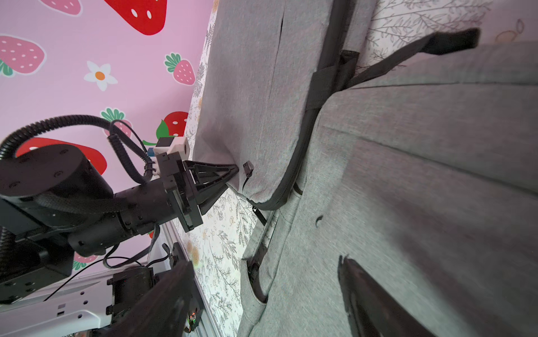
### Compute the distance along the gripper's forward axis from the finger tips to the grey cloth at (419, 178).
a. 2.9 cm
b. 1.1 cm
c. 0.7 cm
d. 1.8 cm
a. 2.9 cm

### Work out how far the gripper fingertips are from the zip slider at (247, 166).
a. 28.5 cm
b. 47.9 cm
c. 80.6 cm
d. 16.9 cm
d. 16.9 cm

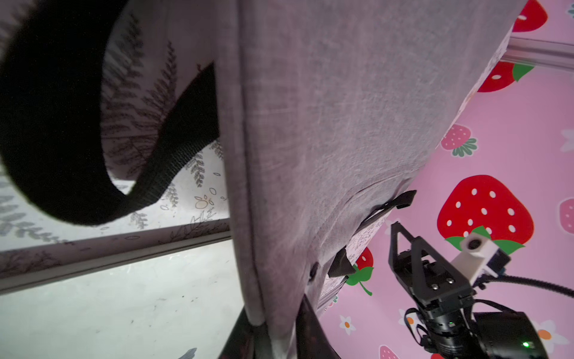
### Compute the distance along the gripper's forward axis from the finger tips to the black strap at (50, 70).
0.6 cm

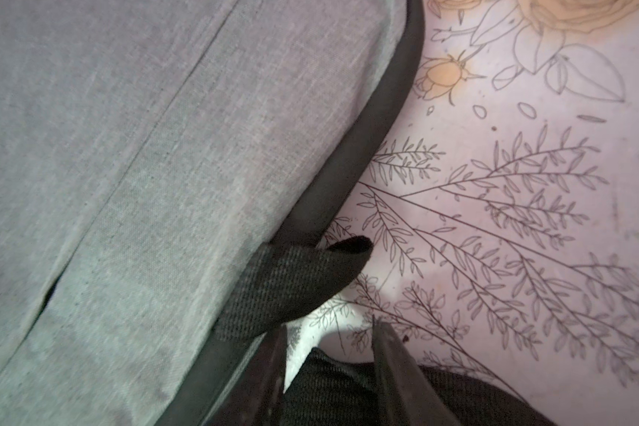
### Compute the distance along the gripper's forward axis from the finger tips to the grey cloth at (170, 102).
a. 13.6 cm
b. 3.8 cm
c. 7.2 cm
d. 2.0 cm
b. 3.8 cm

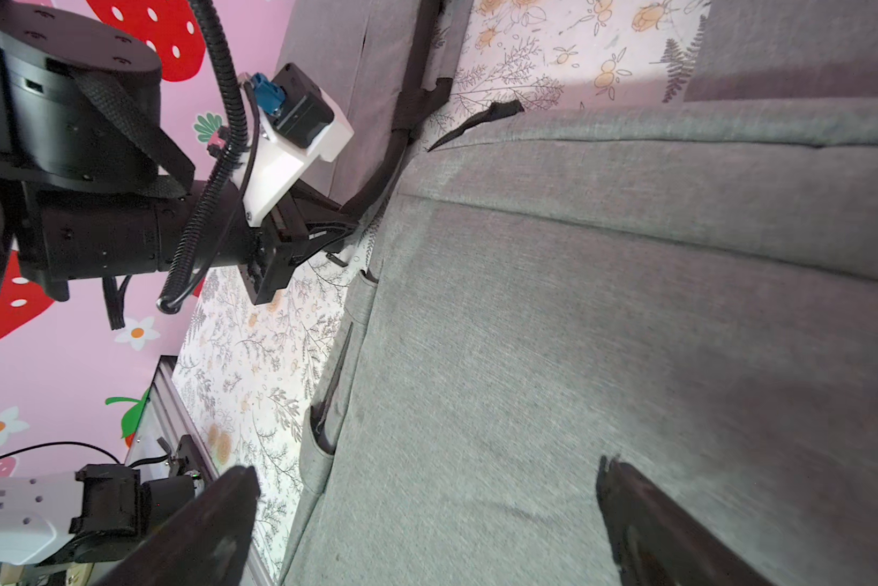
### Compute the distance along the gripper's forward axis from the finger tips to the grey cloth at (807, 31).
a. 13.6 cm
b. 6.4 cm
a. 13.6 cm

